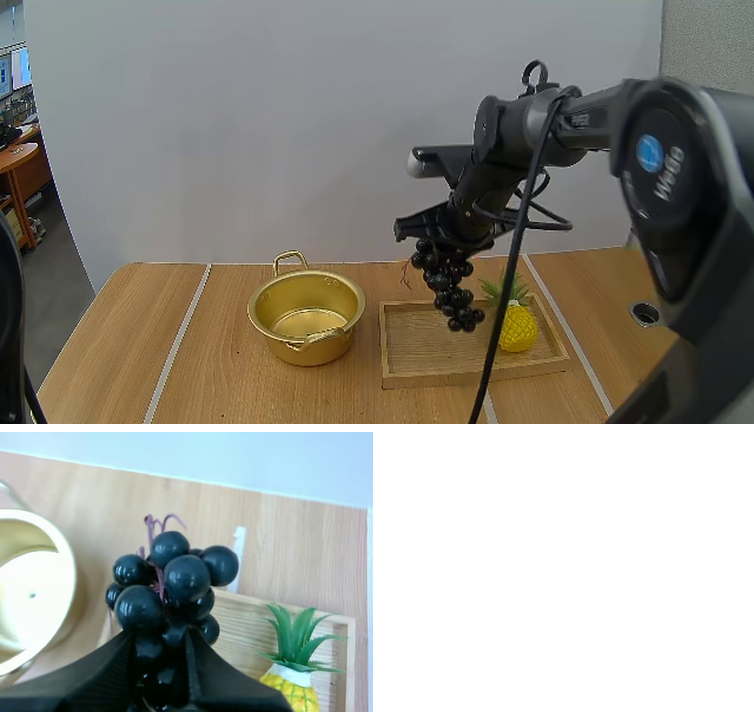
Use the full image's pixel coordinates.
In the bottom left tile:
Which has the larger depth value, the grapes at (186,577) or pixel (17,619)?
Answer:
Pixel (17,619).
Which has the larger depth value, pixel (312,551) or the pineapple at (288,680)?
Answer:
Pixel (312,551).
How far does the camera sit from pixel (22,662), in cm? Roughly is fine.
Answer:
~19 cm.
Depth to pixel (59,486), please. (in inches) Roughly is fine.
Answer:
~13 in.
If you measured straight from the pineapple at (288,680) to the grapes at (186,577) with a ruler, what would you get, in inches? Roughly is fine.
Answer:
~6 in.
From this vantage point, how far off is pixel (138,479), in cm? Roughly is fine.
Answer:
~33 cm.
